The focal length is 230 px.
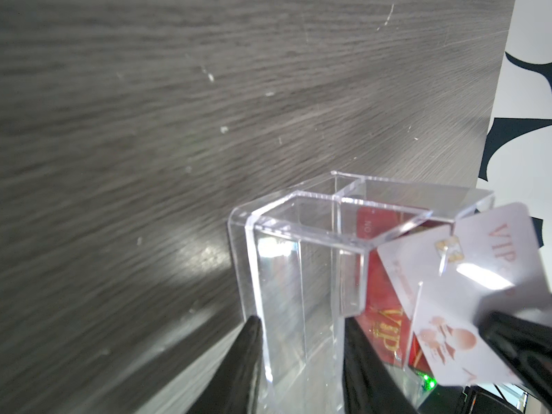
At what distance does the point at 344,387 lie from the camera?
8.4cm

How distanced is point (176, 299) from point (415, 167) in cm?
18.8

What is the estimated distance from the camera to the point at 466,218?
72mm

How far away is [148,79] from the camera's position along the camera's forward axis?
0.059 meters

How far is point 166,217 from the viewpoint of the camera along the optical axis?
7.0 centimetres

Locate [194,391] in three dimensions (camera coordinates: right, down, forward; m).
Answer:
(-0.031, 0.066, 0.093)

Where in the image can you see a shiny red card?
(385, 337)

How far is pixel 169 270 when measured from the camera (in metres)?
0.075

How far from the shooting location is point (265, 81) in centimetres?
7.7

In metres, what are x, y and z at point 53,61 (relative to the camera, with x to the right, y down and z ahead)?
(-0.044, -0.027, 0.049)

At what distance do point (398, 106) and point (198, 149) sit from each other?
0.423 ft

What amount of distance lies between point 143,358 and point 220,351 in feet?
0.096

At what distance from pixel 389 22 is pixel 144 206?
13.6 centimetres

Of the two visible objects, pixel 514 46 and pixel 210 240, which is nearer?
pixel 210 240

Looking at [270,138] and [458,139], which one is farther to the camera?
[458,139]

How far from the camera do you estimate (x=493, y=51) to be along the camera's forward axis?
267 millimetres

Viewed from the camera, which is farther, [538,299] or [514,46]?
[514,46]

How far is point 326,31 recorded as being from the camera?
0.088 metres
